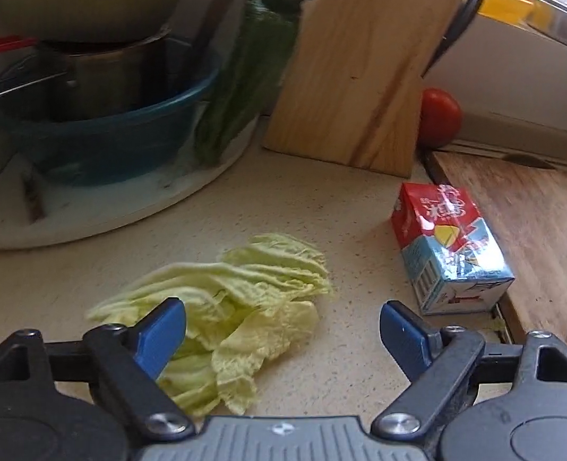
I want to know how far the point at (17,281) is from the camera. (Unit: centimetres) 24.5 centimetres or so.
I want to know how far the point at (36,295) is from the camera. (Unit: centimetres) 24.0 centimetres or so.
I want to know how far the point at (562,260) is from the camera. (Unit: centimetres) 29.7 centimetres or so.
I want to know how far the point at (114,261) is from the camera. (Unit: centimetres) 27.3 centimetres or so.
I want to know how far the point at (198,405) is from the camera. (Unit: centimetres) 20.2 centimetres or so.
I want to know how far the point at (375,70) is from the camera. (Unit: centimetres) 32.3 centimetres or so.
